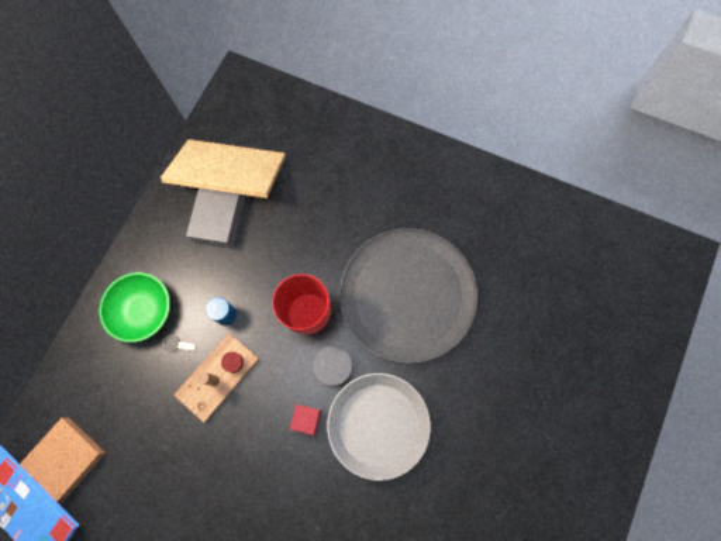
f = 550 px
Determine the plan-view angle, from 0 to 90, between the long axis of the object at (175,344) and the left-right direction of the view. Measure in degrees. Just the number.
7
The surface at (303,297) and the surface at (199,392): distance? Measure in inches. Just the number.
8
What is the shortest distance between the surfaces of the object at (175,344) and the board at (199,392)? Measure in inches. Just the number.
1
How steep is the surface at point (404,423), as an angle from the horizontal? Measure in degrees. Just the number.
0
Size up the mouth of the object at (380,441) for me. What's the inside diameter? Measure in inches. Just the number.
5
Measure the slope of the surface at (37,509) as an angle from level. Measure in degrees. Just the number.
19
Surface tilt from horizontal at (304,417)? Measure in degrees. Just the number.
0
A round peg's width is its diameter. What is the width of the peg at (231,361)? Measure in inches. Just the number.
1
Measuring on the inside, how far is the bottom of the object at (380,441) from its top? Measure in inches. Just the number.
1
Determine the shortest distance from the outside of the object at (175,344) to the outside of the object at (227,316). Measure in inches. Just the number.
2
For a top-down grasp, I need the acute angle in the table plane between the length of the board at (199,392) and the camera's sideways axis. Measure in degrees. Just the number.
51
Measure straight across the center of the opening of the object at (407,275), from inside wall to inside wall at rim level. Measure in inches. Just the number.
8
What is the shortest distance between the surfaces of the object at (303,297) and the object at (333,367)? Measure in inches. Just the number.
1
